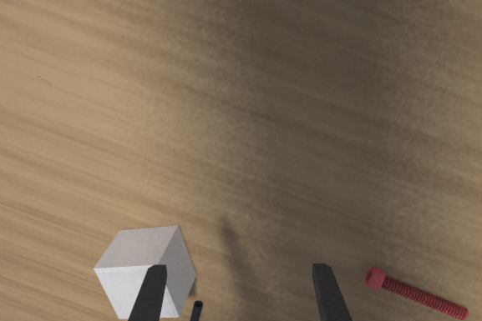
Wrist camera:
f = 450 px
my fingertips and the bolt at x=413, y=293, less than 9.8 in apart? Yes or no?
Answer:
yes
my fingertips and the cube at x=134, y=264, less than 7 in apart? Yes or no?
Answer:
yes
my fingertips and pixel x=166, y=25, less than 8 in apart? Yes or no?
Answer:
yes
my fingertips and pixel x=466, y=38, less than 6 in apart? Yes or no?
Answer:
yes
